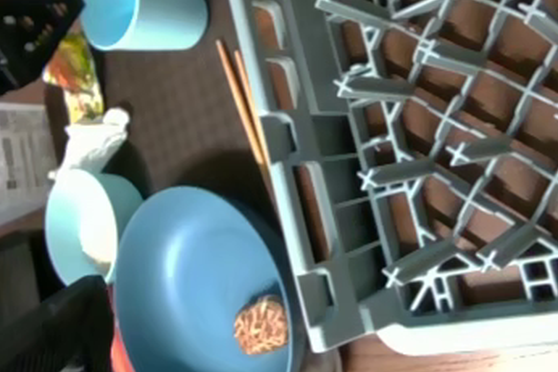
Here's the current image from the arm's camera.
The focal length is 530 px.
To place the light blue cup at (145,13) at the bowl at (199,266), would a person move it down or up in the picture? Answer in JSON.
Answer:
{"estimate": "down"}
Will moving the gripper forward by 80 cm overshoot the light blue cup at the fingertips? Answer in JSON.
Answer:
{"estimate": true}
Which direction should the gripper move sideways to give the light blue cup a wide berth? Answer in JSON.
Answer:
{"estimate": "right"}
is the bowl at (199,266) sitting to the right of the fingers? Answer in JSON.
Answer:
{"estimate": false}
